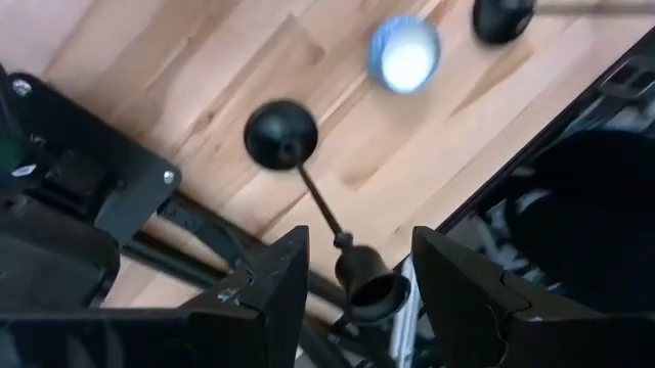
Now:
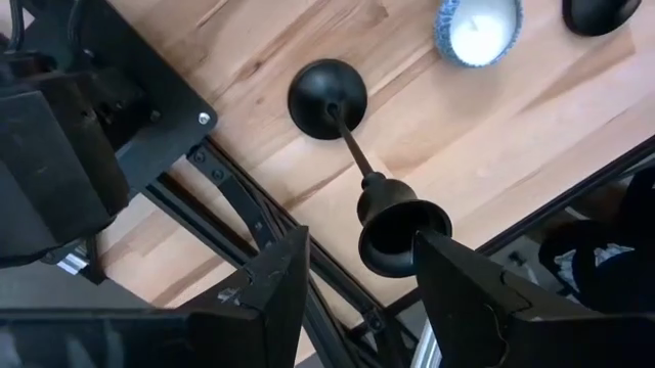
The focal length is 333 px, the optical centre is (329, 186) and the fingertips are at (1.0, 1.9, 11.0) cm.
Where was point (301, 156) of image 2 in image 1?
[265, 187]
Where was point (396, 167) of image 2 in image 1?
[353, 181]
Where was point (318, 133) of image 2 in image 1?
[277, 165]
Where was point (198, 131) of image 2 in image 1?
[164, 190]
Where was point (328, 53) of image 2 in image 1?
[275, 94]
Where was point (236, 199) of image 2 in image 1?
[213, 241]
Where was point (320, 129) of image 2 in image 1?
[279, 164]
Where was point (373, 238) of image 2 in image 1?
[355, 297]
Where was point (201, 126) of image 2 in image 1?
[167, 185]
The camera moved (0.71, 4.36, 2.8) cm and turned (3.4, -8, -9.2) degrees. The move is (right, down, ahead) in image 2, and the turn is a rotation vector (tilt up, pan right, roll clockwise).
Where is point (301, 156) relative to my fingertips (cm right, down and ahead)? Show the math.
Same point in image 1: (265, 187)
Lens distortion: small
With the camera's turn undone = (265, 187) rotated by (-3.4, 8, 9.2) degrees = (311, 200)
Disparity in y = 200 − 156 = 44 px
Pixels from centre = 200 − 186 = 14 px
Depth = (focal length × move down − pixels from centre × move ahead) / disparity = (333 × 4.36 − 14 × 2.8) / 44 = (1451.88 − 39.2) / 44 = 1412.68 / 44 = 32.1 cm
Right of the camera = (x − centre x) × depth / focal length = (301 − 329) × 32.1 / 333 = -2.7 cm
Down from the camera = (y − centre y) × depth / focal length = (156 − 186) × 32.1 / 333 = -2.9 cm
From the fingertips = (right, down, depth) − fingertips = (-2.7, -2.9, 32.1) − (1.0, 1.9, 11.0) = (-3.7, -4.8, 21.1) cm
If I closed now, would that point be between the fingertips? no
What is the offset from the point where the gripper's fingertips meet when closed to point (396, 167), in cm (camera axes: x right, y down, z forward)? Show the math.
Same point in image 1: (353, 181)
Lens distortion: small
With the camera's turn undone = (353, 181) rotated by (-3.4, 8, 9.2) degrees = (399, 209)
Disparity in y = 209 − 167 = 42 px
Pixels from centre = 209 − 186 = 23 px
Depth = (focal length × move down − pixels from centre × move ahead) / disparity = (333 × 4.36 − 23 × 2.8) / 42 = (1451.88 − 64.4) / 42 = 1387.48 / 42 = 33.0 cm
Right of the camera = (x − centre x) × depth / focal length = (396 − 329) × 33.0 / 333 = 6.6 cm
Down from the camera = (y − centre y) × depth / focal length = (167 − 186) × 33.0 / 333 = -1.9 cm
From the fingertips = (right, down, depth) − fingertips = (6.6, -1.9, 33.0) − (1.0, 1.9, 11.0) = (5.6, -3.8, 22.0) cm
If I closed now, would that point be between the fingertips? no
